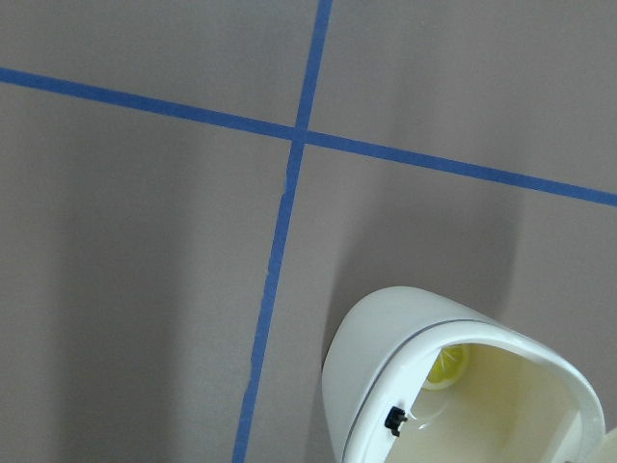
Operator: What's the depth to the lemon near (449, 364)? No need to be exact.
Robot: 36 cm or so.
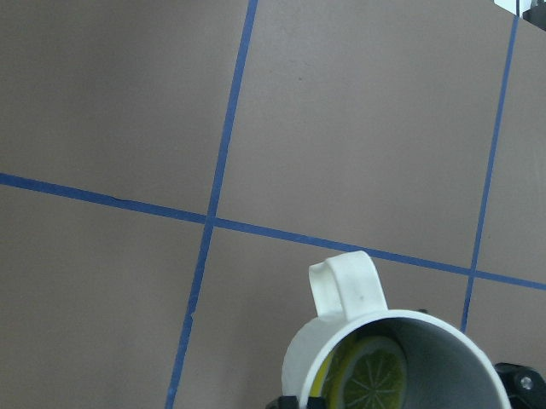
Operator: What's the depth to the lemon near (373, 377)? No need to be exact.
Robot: 22 cm or so.
